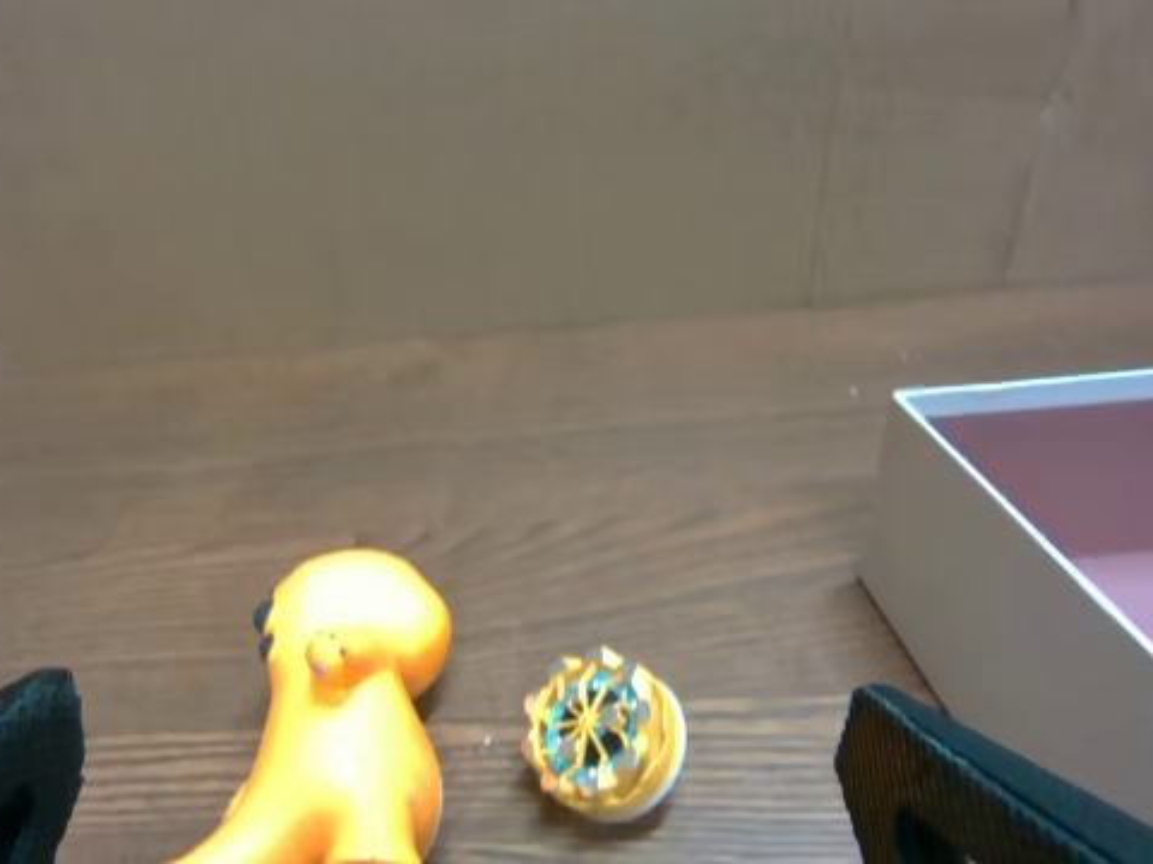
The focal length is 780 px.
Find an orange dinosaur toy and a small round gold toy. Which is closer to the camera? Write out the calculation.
Orange dinosaur toy: pixel (337, 800), depth ≈ 20.3 cm
Small round gold toy: pixel (604, 745), depth ≈ 24.5 cm
Comparison: 20.3 < 24.5
Answer: orange dinosaur toy
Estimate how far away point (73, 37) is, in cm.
51.0
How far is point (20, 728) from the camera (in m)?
0.082
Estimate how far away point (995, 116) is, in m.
0.525
